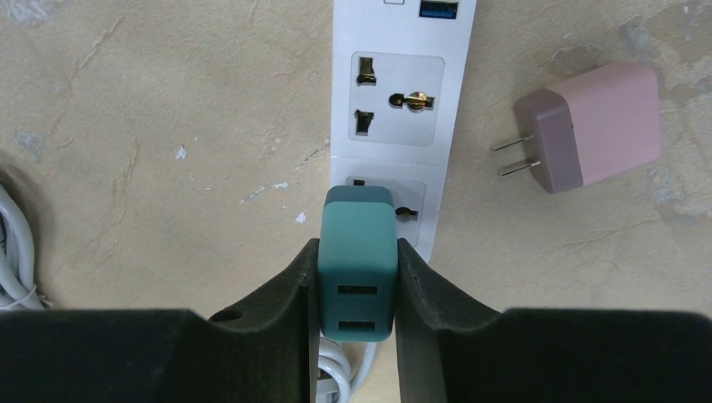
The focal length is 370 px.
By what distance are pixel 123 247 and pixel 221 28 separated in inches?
5.91

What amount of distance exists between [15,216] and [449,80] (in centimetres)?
23.9

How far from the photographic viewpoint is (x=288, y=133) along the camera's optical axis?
18.0cm

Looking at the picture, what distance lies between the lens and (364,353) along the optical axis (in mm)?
248

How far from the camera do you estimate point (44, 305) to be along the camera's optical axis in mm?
253

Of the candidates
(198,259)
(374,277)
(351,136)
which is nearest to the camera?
(374,277)

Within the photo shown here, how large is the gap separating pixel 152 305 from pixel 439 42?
0.244 metres

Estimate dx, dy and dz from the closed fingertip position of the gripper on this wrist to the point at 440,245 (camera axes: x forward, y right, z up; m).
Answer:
(0.055, 0.045, -0.006)

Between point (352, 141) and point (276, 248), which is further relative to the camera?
point (276, 248)

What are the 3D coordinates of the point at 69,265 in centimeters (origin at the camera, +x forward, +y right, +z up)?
(23.7, -19.3, -3.8)

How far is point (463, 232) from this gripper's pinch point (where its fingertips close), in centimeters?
7.4

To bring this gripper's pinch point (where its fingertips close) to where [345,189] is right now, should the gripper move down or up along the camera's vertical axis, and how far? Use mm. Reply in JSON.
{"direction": "up", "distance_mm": 22}

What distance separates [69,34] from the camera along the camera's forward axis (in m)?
0.166

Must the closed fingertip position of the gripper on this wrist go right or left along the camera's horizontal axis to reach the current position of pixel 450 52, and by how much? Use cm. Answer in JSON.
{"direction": "right", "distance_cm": 3.3}

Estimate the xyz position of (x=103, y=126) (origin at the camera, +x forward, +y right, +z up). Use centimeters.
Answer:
(18.7, -13.4, 4.2)

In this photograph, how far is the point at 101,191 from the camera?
0.206 meters

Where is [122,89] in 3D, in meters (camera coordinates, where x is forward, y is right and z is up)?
(0.176, -0.118, 0.058)

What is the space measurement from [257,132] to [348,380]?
160mm

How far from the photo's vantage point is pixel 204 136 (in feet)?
0.606

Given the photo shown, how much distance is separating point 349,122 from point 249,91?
0.060 m

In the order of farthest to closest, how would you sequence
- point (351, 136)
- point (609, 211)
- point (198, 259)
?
1. point (198, 259)
2. point (609, 211)
3. point (351, 136)

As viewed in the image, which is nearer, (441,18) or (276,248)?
(441,18)

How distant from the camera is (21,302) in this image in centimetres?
23.1

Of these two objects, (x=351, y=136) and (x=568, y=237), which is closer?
(x=351, y=136)

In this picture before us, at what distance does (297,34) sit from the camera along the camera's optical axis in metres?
0.158

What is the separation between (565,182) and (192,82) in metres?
0.174

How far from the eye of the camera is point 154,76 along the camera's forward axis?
0.172m
